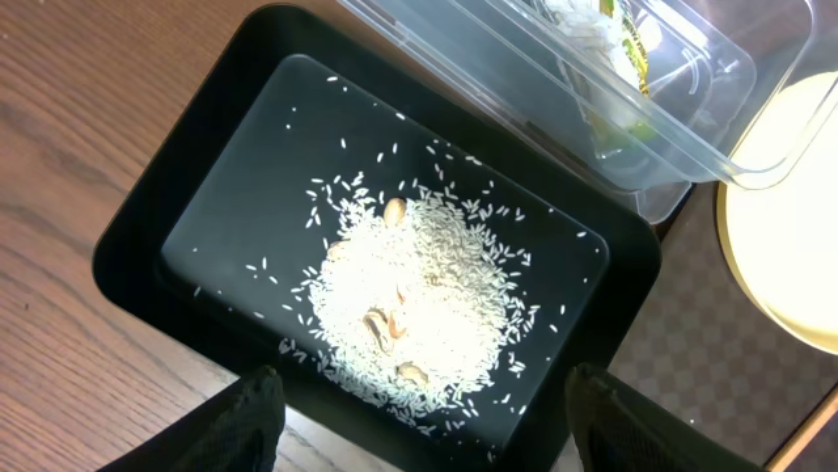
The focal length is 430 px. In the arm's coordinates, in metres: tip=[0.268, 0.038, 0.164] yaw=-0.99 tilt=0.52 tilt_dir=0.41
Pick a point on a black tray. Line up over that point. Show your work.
Black tray: at (214, 214)
Spot straight below the gripper: (393, 307)
Gap right in the image ≈ -0.111 m
Gap up in the image ≈ 0.056 m
Image right, in the arm's axes = (cos(yaw), sin(yaw)) = (cos(-0.99), sin(-0.99)) = (0.549, -0.836)
Image up, in the arm's axes = (-sin(yaw), cos(yaw)) = (0.836, 0.549)
Move = gap right * image right + gap up * image up = -0.111 * (0.549, -0.836) + 0.056 * (0.836, 0.549) = (-0.014, 0.124) m
Target = tip + move = (0.268, 0.038) + (-0.014, 0.124) = (0.254, 0.162) m
Distance to move = sqrt((-0.014)^2 + 0.124^2) = 0.125 m
Lined up to begin with (within 0.02 m)? 0.125 >= 0.02, so no
